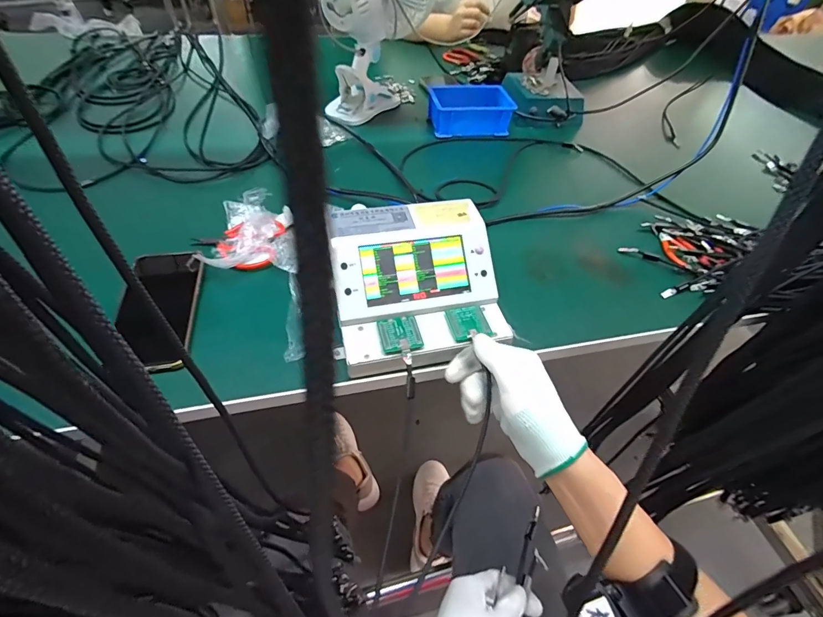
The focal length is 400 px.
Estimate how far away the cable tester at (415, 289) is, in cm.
42.5
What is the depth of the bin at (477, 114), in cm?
73.4
